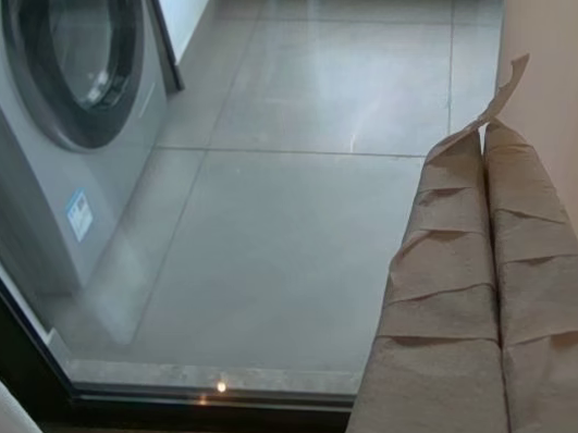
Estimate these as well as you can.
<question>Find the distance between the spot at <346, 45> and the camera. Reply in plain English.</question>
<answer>Somewhere near 1.79 m.</answer>
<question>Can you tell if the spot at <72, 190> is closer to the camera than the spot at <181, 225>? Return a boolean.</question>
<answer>True</answer>
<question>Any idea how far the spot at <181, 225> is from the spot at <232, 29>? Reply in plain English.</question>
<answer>Just about 0.62 m.</answer>
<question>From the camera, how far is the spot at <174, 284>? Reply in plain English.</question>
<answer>The spot at <174, 284> sits about 1.45 m away.</answer>
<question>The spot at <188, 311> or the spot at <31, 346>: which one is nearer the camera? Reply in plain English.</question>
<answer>The closer one is the spot at <31, 346>.</answer>
